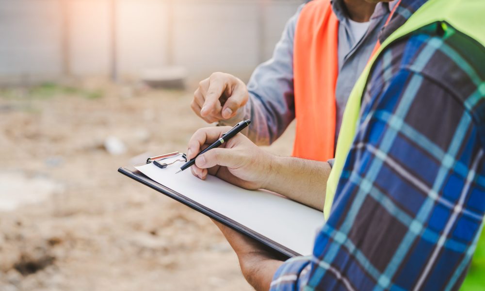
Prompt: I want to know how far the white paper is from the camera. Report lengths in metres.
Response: Approximately 1.065 m

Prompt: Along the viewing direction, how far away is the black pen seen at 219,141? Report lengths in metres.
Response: Approximately 1.135 m

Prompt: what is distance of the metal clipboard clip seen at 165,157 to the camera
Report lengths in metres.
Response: Approximately 1.168 m

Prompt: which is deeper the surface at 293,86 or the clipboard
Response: The surface at 293,86

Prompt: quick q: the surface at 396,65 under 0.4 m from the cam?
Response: No

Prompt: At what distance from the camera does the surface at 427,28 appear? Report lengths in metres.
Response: Approximately 0.784 m

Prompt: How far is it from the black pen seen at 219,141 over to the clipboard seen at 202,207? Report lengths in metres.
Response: Approximately 0.140 m

